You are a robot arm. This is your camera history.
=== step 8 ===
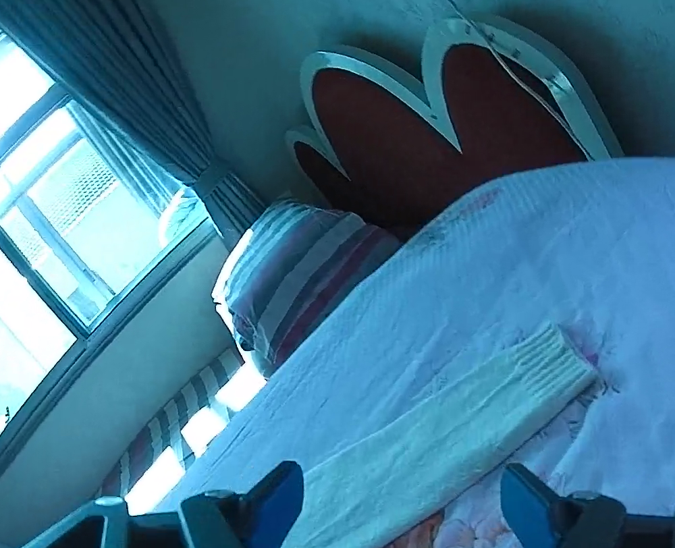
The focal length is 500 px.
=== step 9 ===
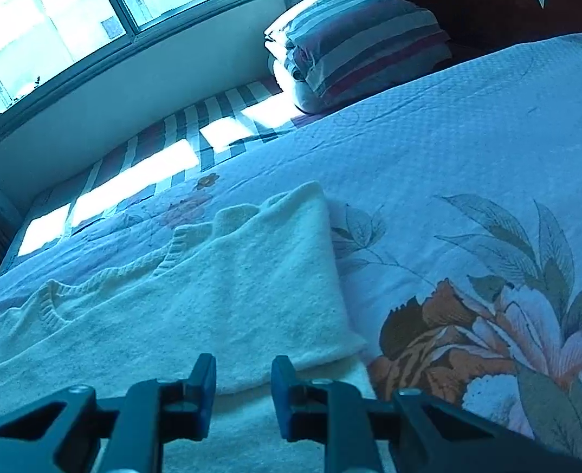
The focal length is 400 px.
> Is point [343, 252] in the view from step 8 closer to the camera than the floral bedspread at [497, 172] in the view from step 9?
no
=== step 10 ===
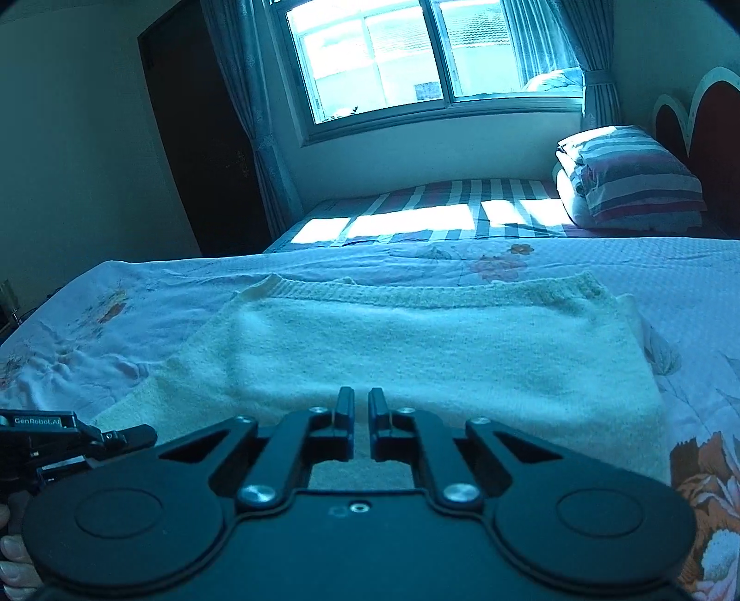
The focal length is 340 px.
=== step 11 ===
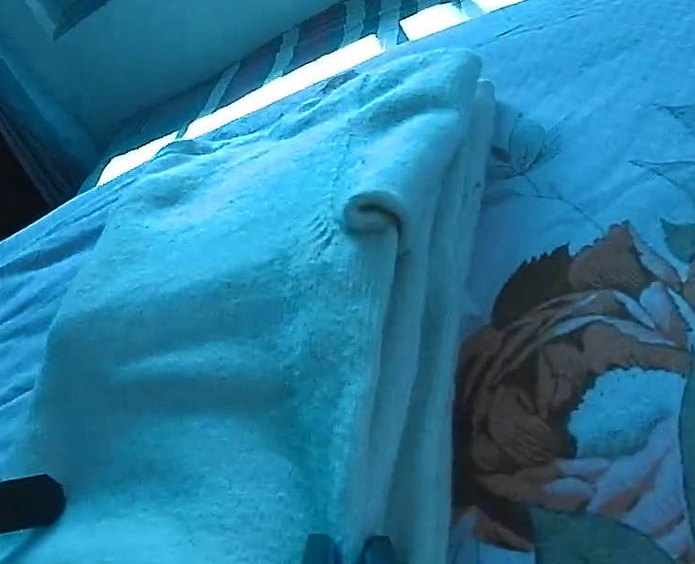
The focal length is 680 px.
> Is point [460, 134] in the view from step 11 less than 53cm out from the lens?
yes
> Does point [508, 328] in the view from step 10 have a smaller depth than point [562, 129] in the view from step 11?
yes
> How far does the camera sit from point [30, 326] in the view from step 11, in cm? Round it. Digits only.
40
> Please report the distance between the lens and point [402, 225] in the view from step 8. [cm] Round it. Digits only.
154
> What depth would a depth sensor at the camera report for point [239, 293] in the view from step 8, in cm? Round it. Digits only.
140
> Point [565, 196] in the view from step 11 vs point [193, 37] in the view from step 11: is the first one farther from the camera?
no
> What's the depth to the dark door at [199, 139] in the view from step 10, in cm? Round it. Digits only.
201
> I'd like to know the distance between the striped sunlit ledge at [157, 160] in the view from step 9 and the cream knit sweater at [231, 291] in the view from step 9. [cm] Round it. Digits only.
126
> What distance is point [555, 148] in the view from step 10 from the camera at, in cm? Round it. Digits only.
140
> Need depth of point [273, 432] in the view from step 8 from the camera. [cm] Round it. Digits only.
43
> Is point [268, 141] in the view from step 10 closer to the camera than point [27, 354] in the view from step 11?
no
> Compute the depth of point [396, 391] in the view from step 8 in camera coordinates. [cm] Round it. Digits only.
36
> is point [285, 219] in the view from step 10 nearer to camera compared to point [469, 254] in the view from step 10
no
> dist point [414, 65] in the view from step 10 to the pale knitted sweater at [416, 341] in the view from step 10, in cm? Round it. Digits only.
188
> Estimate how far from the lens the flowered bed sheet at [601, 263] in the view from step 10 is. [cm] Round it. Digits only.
28
